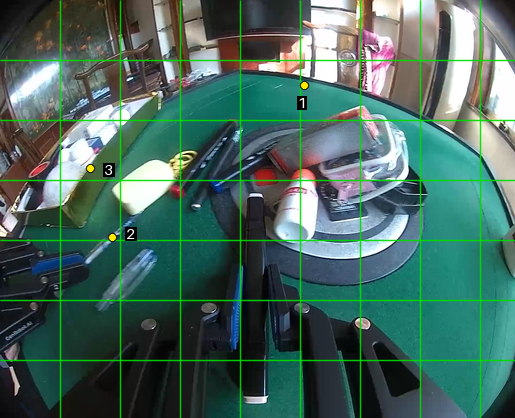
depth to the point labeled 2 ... 15.1 centimeters
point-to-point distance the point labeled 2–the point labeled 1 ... 52.0 centimeters
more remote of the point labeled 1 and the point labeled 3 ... the point labeled 1
